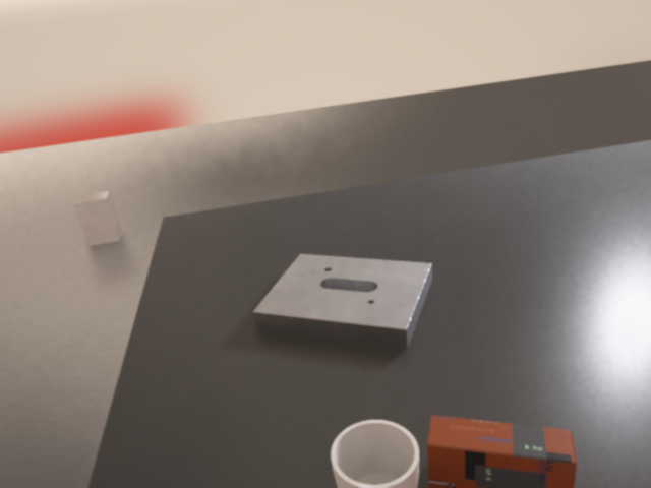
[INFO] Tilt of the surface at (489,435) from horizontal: 0 degrees
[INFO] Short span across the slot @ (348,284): 2 centimetres
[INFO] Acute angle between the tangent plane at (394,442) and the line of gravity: 5 degrees
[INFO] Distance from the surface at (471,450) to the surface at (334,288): 24 centimetres
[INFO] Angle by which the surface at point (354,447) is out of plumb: 5 degrees
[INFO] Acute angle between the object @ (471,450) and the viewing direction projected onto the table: 72 degrees
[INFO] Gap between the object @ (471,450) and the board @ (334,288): 11 centimetres
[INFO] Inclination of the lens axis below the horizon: 26 degrees
